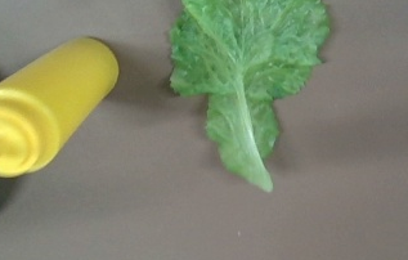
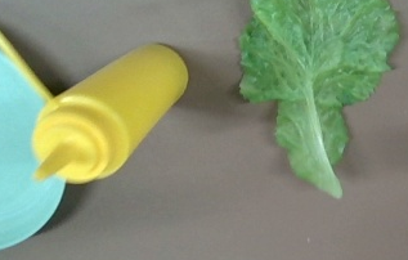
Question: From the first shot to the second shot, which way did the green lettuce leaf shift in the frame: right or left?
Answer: right

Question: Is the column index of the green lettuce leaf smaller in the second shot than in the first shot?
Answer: no

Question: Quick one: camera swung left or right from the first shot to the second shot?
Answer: left

